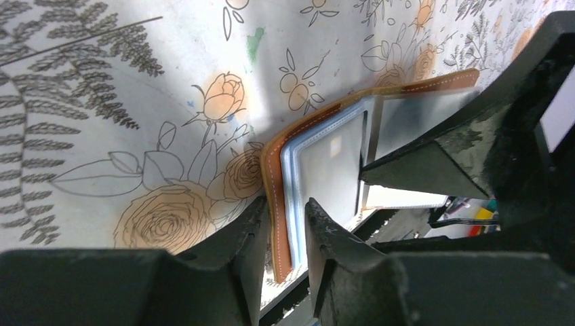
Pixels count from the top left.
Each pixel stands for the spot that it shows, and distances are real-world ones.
Say how far the spot at pixel (352, 80) is from the spot at pixel (519, 234). Tell me briefly. 101 millimetres
I need to know which is nearer the camera, the spot at pixel (380, 73) or the spot at pixel (297, 69). Tell me briefly. The spot at pixel (297, 69) is nearer the lens.
Depth to the spot at pixel (110, 115), please. Tell me briefly. Approximately 88 millimetres.
How far away from the viewer does the spot at pixel (131, 149) sit? Tell me briefly. Around 97 millimetres.
